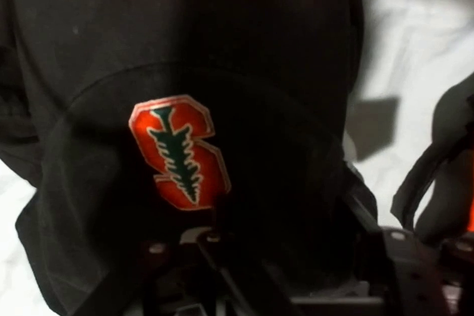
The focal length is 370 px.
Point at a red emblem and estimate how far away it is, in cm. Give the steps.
Location: (181, 151)
Edge pixels: (163, 98), (196, 210)
Size in the image = √((196 − 163)² + (210 − 98)²) = 117 px
True size ≈ 4.6 cm
Distance from the camera = focal length × true size ÷ size in the image = 370 × 4.6 ÷ 117 = 14.5 cm
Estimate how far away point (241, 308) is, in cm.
8.6
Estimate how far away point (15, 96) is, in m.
0.186
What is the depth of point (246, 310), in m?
0.085
